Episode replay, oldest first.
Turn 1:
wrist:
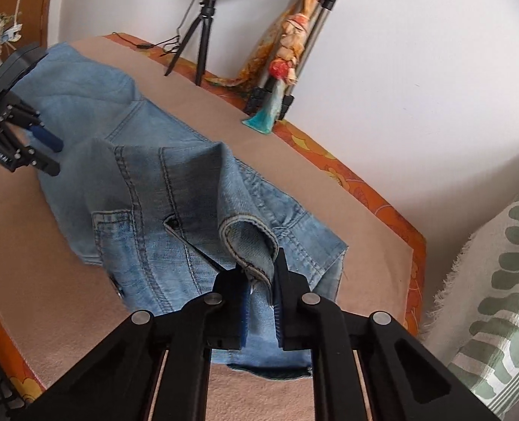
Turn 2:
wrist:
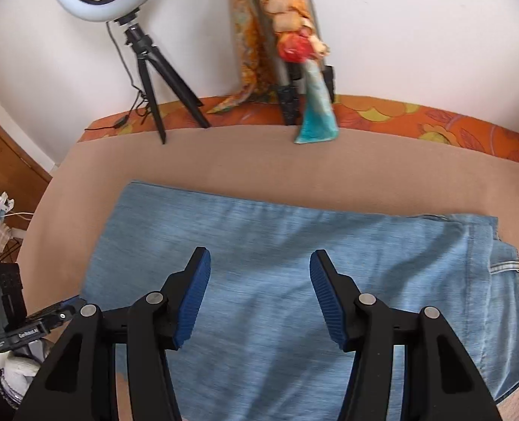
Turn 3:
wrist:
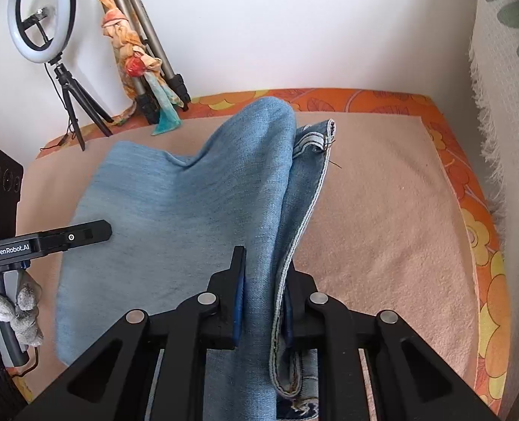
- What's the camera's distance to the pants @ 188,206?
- 0.191m
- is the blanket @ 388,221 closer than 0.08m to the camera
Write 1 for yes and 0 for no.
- 0
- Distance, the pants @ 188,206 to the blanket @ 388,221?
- 0.184m
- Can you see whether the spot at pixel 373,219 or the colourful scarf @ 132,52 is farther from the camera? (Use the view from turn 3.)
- the colourful scarf @ 132,52
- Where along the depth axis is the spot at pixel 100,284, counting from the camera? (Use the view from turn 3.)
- 0.156m
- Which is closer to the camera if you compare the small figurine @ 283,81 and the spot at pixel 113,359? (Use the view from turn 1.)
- the spot at pixel 113,359
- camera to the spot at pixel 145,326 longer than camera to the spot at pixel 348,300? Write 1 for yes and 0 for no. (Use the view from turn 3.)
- 0
